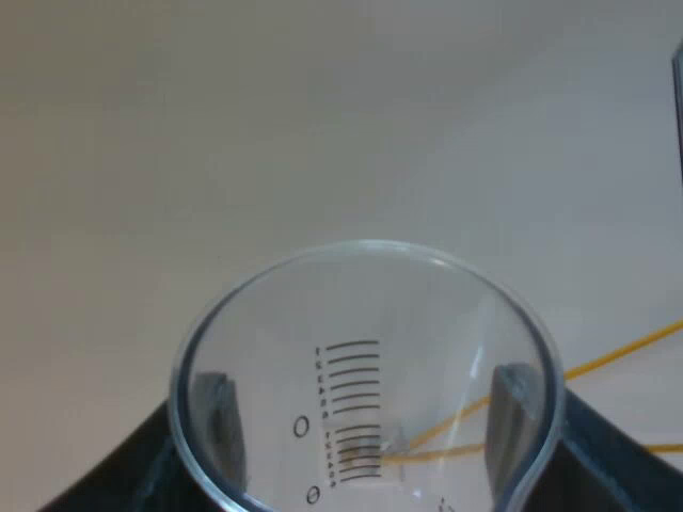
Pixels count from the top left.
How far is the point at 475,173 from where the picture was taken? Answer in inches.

It's about 34.9in away.

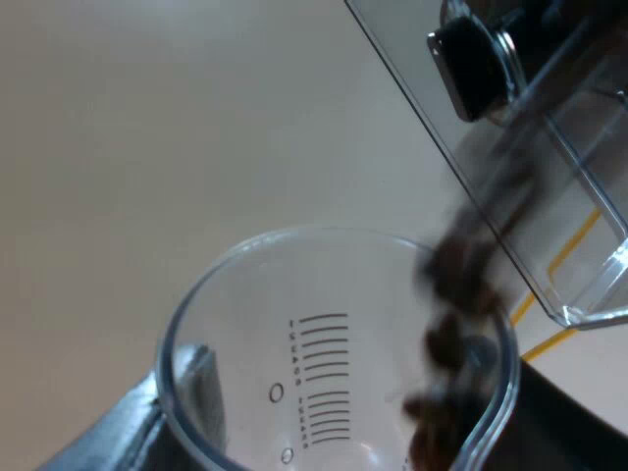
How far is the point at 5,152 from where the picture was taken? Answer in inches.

It's about 29.2in away.

